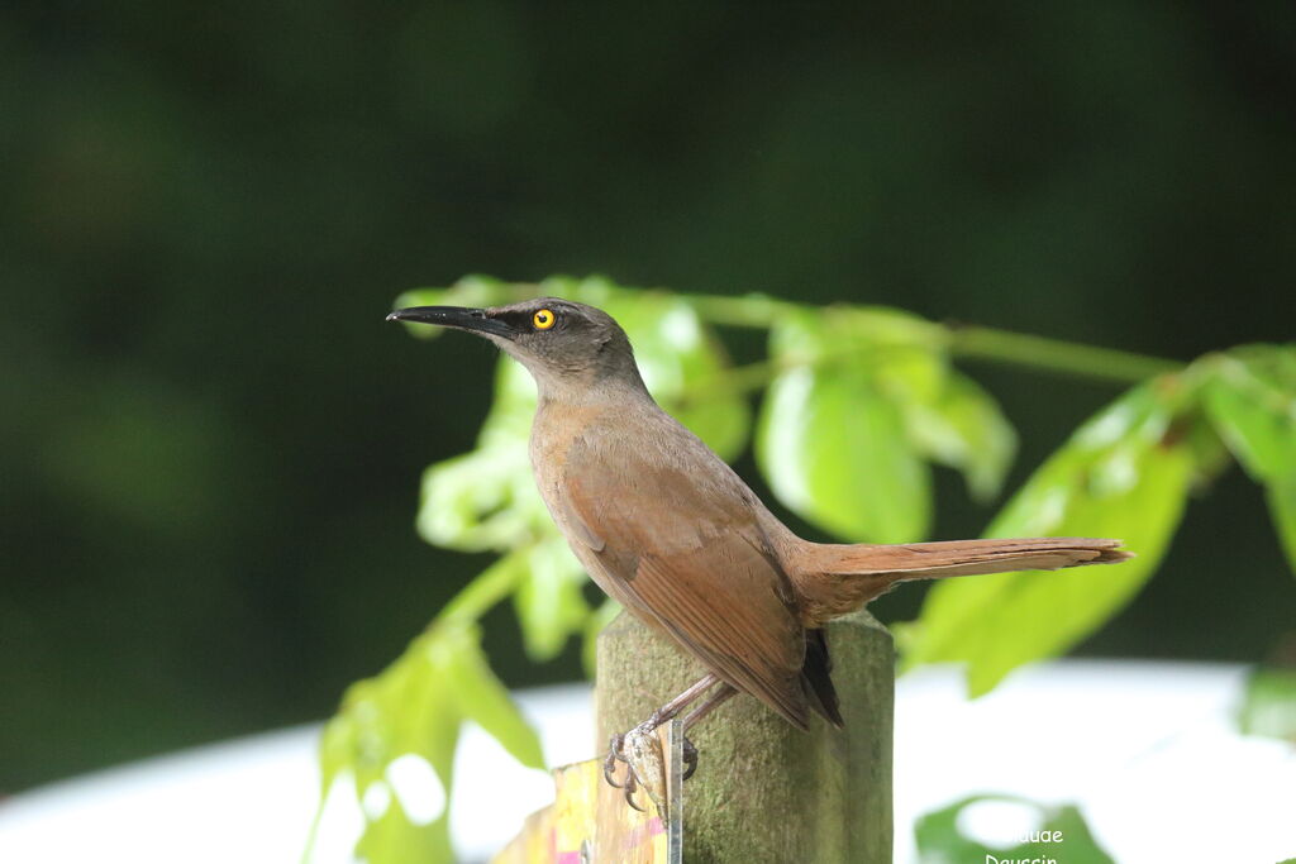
Not the length, the width: how wide is the green leaf at (1066, 504)? Answer in millimeters. -> From the image, the width of the green leaf at (1066, 504) is estimated at 53 mm.
what length is the green leaf at (1066, 504)
Answer in millimeters. -> The actual length of the green leaf at (1066, 504) is close to 131 mm.
camera to the green leaf at (1066, 504) distance pls
Answer in millimeters. -> Relative to the camera, the green leaf at (1066, 504) sits at a depth of 801 mm.
